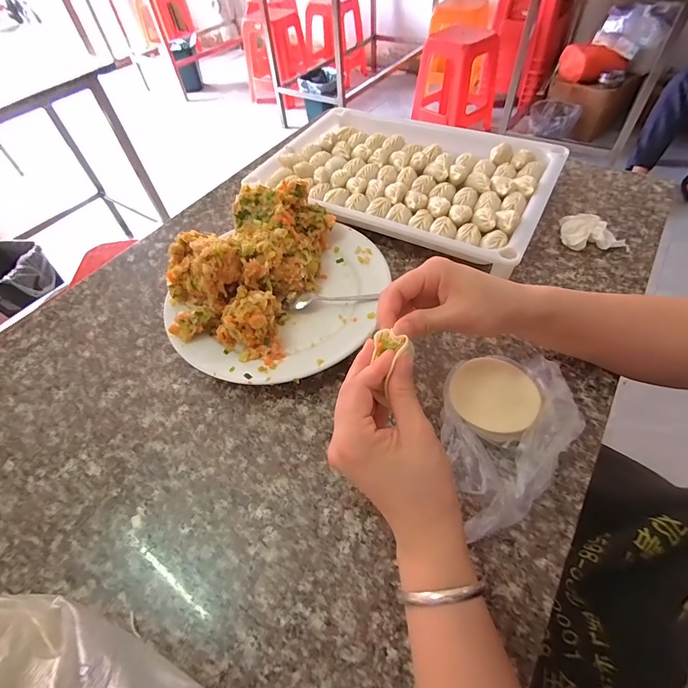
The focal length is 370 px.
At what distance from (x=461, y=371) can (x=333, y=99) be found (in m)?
2.120

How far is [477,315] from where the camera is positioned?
0.919 ft

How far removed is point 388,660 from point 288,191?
0.433 meters

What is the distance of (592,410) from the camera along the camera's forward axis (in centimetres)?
33.4

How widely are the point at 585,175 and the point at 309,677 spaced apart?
66.6 cm

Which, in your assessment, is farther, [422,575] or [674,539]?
[674,539]

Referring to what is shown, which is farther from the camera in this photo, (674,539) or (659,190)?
(659,190)

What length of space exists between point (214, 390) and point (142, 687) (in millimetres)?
224

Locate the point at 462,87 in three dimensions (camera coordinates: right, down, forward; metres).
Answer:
(0.595, -1.288, 1.870)

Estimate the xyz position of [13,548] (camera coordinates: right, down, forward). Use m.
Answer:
(-0.266, 0.165, 0.299)

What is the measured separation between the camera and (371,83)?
7.760 feet

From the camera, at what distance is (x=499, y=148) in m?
0.506

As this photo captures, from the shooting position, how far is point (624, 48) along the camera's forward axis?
1.731 metres

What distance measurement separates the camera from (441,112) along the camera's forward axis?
6.549 feet

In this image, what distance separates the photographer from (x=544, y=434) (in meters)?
0.284

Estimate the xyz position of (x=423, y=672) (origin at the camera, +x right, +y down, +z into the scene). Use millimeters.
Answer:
(44, 179, 203)

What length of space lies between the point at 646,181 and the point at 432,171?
30.2 centimetres

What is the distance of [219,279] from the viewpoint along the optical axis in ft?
1.235

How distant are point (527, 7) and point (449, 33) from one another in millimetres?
469

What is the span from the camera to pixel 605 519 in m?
0.392

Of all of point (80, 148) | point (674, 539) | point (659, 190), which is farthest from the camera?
point (80, 148)

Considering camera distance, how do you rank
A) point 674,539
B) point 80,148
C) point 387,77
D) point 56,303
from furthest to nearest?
1. point 387,77
2. point 80,148
3. point 56,303
4. point 674,539

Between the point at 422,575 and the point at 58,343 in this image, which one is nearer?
the point at 422,575
